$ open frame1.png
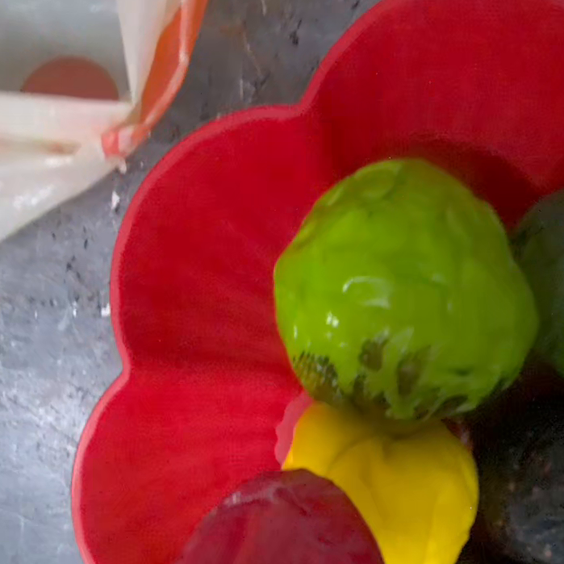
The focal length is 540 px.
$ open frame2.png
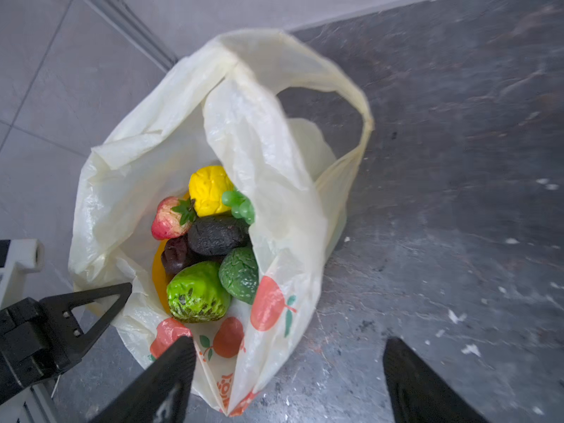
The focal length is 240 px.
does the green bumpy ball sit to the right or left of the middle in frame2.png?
left
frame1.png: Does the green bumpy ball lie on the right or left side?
right
